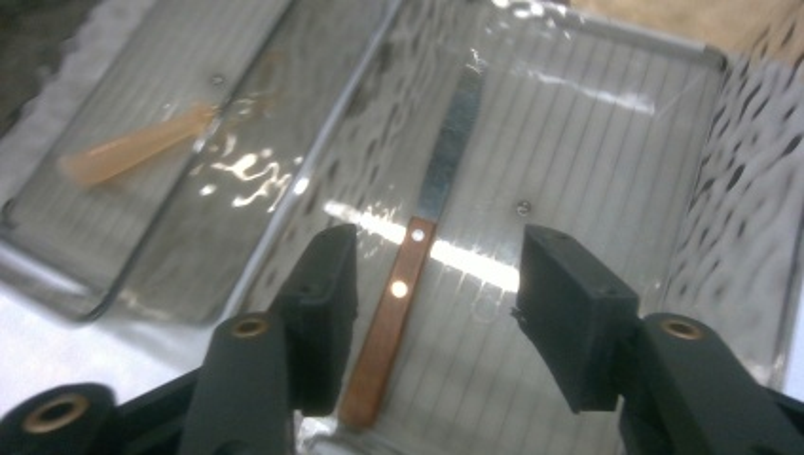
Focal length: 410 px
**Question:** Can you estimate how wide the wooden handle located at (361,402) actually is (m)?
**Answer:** 0.015 meters.

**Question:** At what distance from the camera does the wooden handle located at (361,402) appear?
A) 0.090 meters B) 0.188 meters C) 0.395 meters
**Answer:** B

